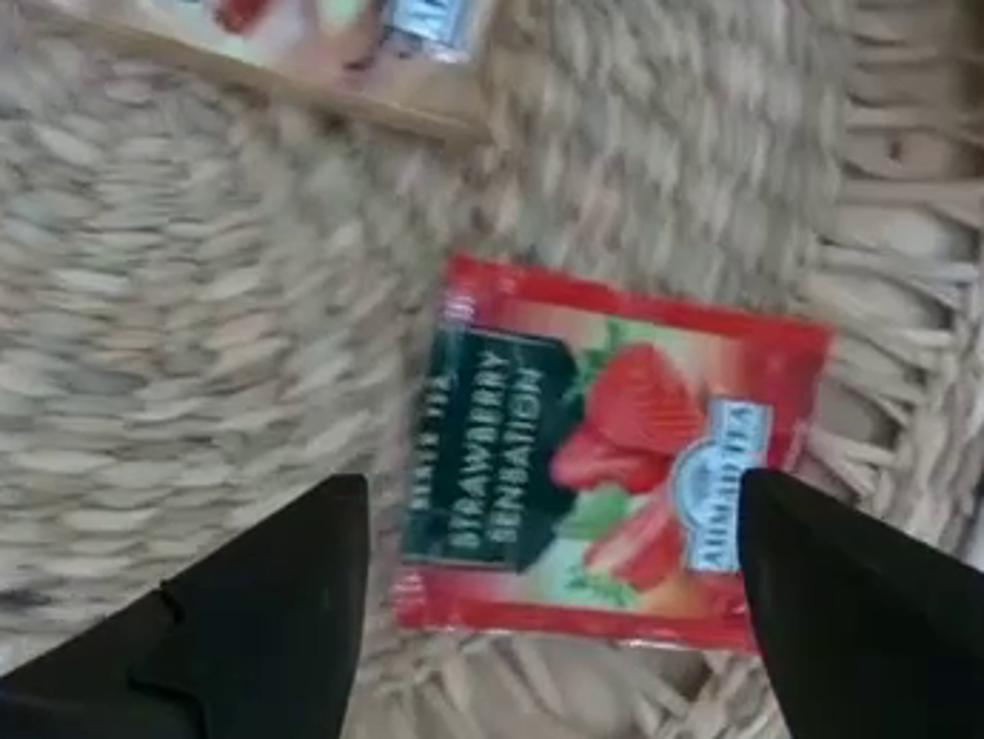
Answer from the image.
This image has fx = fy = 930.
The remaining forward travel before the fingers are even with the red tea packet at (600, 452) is 0.054 metres.
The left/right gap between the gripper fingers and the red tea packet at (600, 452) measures 0.012 metres to the right.
